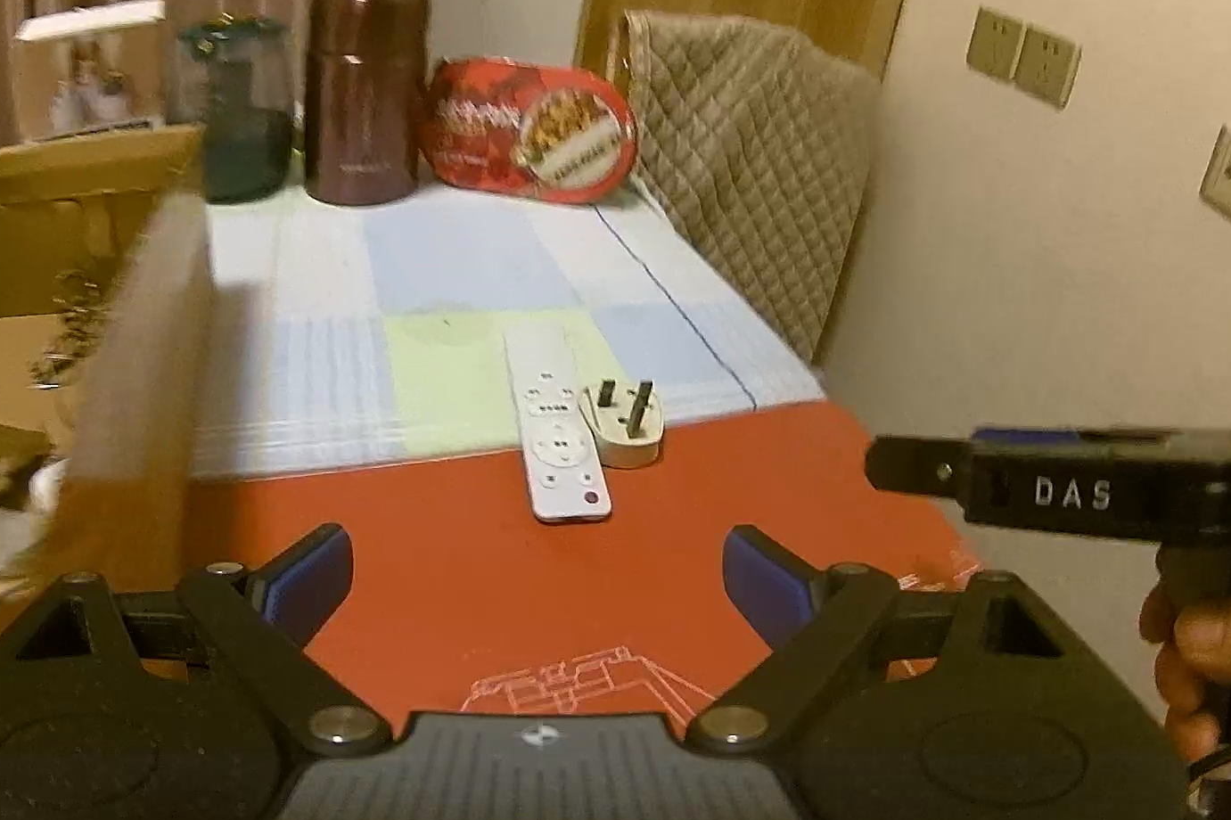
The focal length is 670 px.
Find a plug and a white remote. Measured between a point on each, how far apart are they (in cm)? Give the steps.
Plug: pixel (624, 419), depth ≈ 36.5 cm
White remote: pixel (564, 479), depth ≈ 33.4 cm
Gap in the image plane ≈ 4.4 cm
Depth gap = 36.5 − 33.4 = 3.1 cm
Distance = √(gap in the image plane² + depth gap²) = √(4.4² + 3.1²) = 5.4 cm
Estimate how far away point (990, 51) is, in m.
0.663
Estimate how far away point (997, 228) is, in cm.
71.9
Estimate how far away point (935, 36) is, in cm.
74.0
